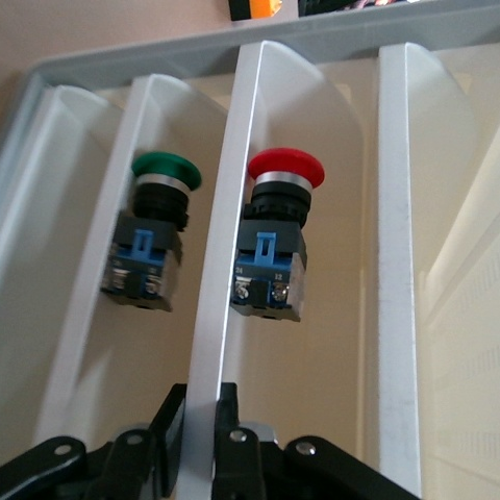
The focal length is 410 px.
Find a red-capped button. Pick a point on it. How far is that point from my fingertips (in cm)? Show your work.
Where the fingertips would meet: at (201, 407), depth ≈ 16.4 cm
Red-capped button: at (292, 160), depth ≈ 17.8 cm
Ahead = object depth - fingertip depth = 17.8 - 16.4 = 1.4 cm
Right of the fingertips ≈ 3.9 cm
Down from the fingertips ≈ -10.3 cm
Distance = √(ahead² + right² + down²) = √(1.4² + 3.9² + (-10.3)²) = 11.1 cm
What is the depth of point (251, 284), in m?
0.161
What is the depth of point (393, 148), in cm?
17.1
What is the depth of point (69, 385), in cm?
16.0
